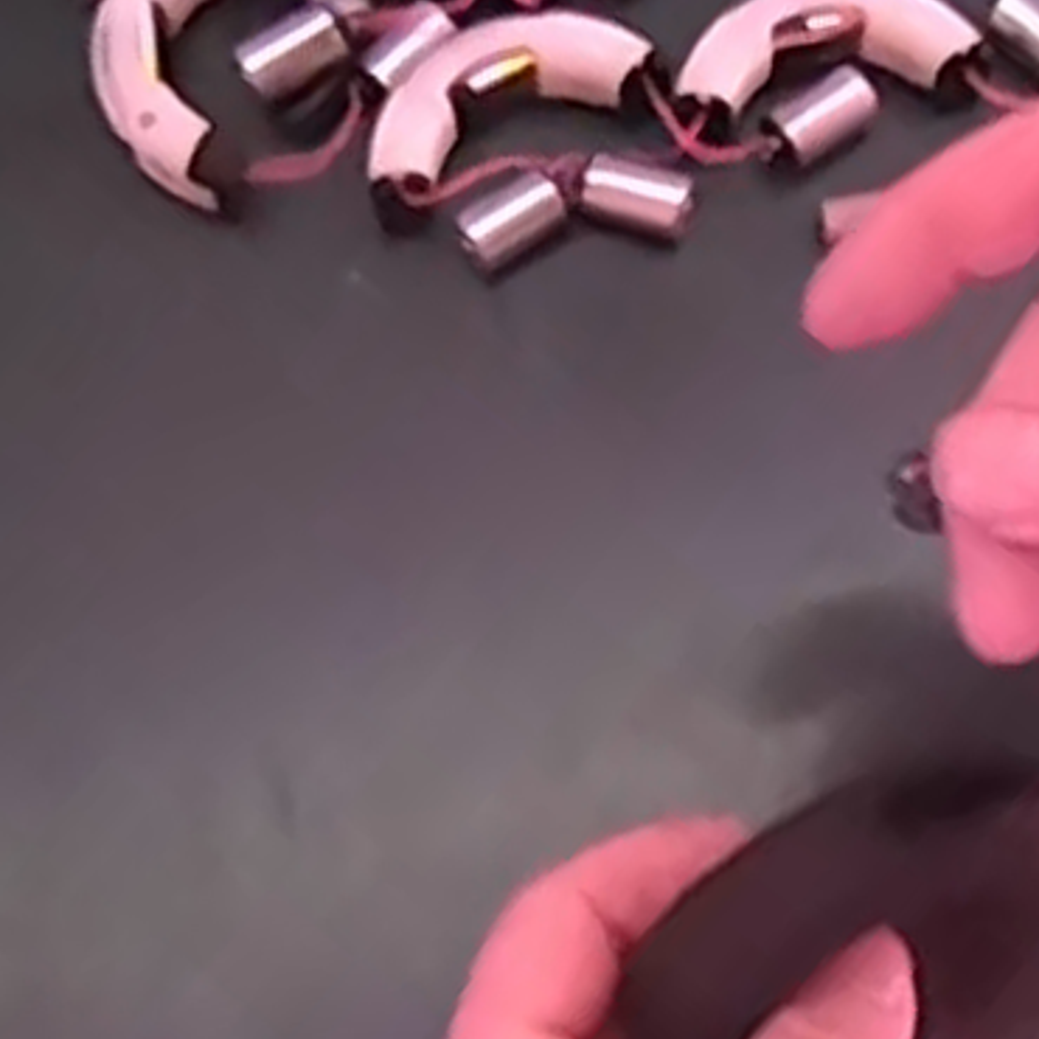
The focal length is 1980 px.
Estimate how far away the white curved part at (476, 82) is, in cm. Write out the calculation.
Endpoints: (369, 188), (649, 41)
True size ≈ 6.0 cm
Apparent size = sqrt((649 - 369)^2 + (188 - 41)^2) = 316 px
Distance from the camera = focal length * true size / apparent size = 1980 * 6.0 / 316 = 37.6 cm
